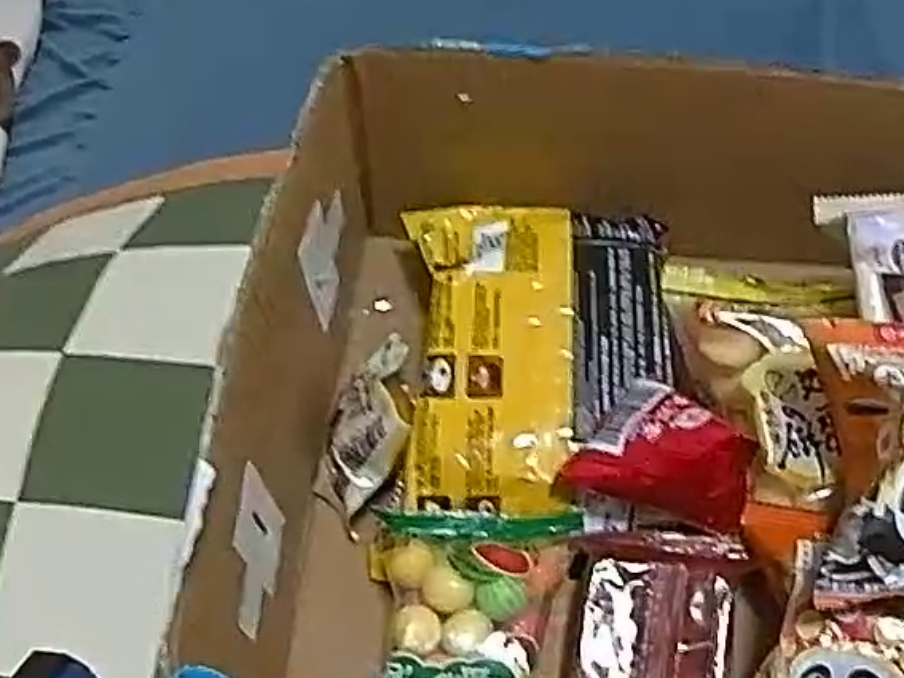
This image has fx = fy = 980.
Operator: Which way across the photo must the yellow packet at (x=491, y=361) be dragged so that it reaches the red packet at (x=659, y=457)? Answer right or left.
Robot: right
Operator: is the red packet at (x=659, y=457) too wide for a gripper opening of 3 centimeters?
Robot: yes
